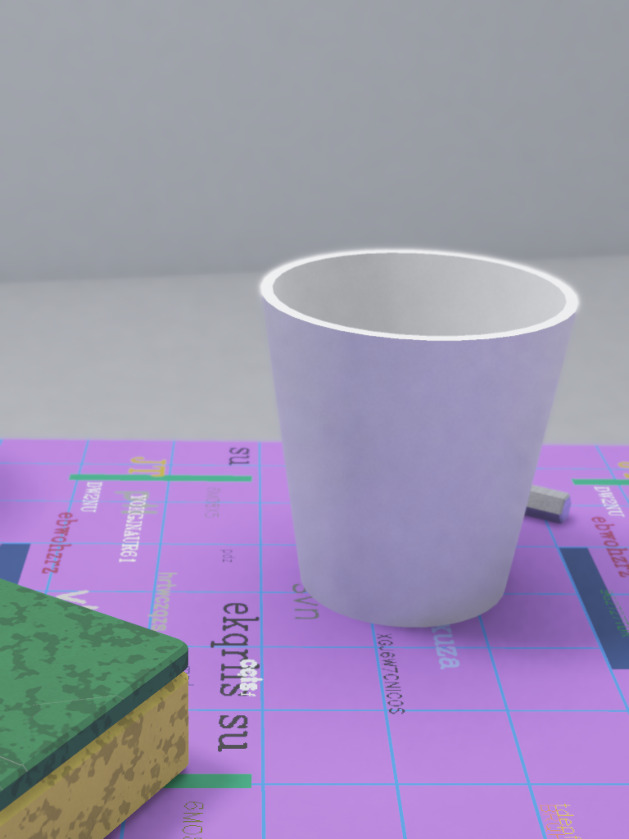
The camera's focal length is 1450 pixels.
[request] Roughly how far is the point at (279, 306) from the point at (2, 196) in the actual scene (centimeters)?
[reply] It comes to 268 cm.
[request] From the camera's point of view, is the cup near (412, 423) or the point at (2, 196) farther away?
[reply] It would be the point at (2, 196).
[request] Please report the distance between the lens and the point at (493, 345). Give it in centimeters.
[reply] 33 cm.
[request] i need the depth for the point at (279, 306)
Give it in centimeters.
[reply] It's 35 cm away.
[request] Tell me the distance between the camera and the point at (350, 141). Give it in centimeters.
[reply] Around 307 cm.
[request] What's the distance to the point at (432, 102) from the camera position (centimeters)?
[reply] About 308 cm from the camera.
